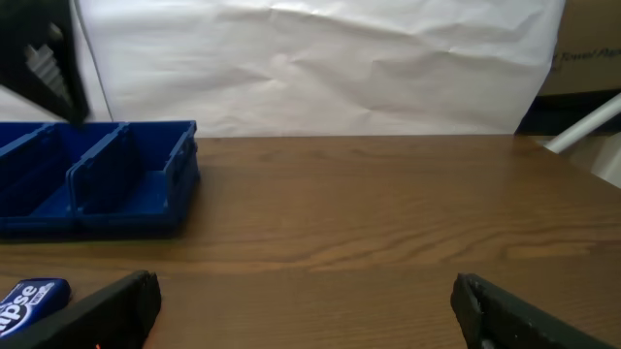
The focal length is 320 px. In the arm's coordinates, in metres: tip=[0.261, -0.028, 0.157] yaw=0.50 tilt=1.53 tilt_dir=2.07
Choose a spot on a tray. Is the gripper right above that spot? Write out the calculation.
Tray: at (98, 184)
Going straight down, the gripper lands: below the picture
Error right in the picture ~ -0.246 m
Error up in the picture ~ 0.234 m
Picture right, in the arm's axes = (cos(yaw), sin(yaw)) = (cos(0.50), sin(0.50)) = (0.878, 0.479)
Picture up, in the arm's axes = (-sin(yaw), cos(yaw)) = (-0.479, 0.878)
Move = error right * picture right + error up * picture up = -0.246 * (0.878, 0.479) + 0.234 * (-0.479, 0.878) = (-0.328, 0.088) m
New position = tip + move = (0.261, -0.028) + (-0.328, 0.088) = (-0.067, 0.060) m
Length of the move = sqrt((-0.328)**2 + 0.088**2) = 0.340 m
Lined up (within 0.02 m)? 0.340 >= 0.02, so no
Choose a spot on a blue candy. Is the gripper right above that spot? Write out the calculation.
Blue candy: at (29, 295)
Going straight down, the gripper lands: below the picture
Error right in the picture ~ -0.231 m
Error up in the picture ~ 0.101 m
Picture right, in the arm's axes = (cos(yaw), sin(yaw)) = (cos(0.50), sin(0.50)) = (0.878, 0.479)
Picture up, in the arm's axes = (-sin(yaw), cos(yaw)) = (-0.479, 0.878)
Move = error right * picture right + error up * picture up = -0.231 * (0.878, 0.479) + 0.101 * (-0.479, 0.878) = (-0.251, -0.022) m
New position = tip + move = (0.261, -0.028) + (-0.251, -0.022) = (0.010, -0.050) m
Length of the move = sqrt((-0.251)**2 + (-0.022)**2) = 0.252 m
Lined up (within 0.02 m)? 0.252 >= 0.02, so no
